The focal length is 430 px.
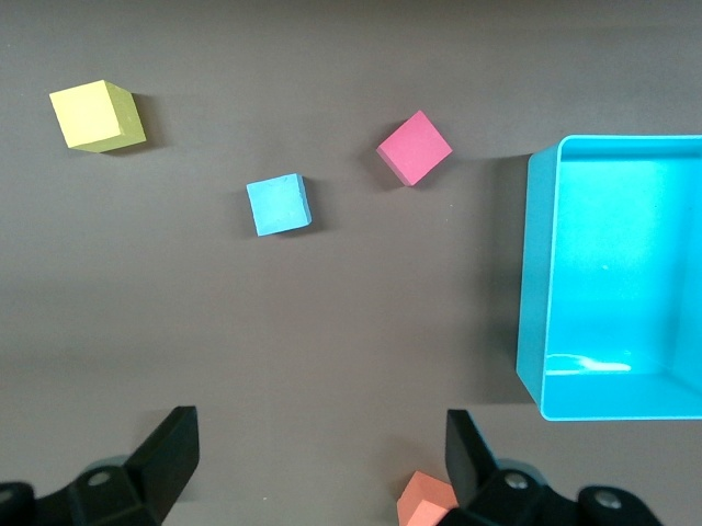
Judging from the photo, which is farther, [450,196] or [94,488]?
[450,196]

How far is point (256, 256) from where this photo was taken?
556 mm

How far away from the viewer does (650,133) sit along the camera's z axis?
532mm

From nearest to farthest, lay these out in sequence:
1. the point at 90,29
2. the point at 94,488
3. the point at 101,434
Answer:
the point at 94,488, the point at 90,29, the point at 101,434

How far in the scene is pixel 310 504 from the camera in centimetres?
62.1

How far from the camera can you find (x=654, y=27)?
1.676 feet

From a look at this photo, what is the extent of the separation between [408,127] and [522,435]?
456mm

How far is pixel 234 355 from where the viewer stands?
1.904ft

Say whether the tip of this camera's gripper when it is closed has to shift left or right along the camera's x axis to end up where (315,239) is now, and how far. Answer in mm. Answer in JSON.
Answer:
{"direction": "left", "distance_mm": 39}

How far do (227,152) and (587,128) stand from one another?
1.490 feet

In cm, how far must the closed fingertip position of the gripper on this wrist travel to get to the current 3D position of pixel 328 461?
50.0

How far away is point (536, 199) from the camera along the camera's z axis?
50.6 cm

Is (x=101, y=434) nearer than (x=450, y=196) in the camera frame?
No

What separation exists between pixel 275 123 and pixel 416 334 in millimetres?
330

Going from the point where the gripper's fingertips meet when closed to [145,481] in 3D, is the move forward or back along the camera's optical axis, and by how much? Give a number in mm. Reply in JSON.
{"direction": "back", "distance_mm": 51}

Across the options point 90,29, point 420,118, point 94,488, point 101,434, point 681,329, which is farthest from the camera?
point 101,434

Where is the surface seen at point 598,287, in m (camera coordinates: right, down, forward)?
(0.326, 0.031, 0.562)

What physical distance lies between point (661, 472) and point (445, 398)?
34.4 centimetres

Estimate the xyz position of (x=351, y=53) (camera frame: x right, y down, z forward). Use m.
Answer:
(-0.003, -0.257, 0.513)

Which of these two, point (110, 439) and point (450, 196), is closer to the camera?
point (450, 196)

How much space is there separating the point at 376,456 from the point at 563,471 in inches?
10.80

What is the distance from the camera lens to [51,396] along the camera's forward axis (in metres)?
0.59

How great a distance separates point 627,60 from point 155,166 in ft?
1.98

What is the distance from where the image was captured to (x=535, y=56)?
515mm

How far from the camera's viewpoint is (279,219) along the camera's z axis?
0.49m

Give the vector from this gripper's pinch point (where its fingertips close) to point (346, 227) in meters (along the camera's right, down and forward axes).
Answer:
(0.001, -0.108, 0.387)

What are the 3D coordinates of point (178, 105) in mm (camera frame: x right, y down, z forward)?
(-217, -197, 522)
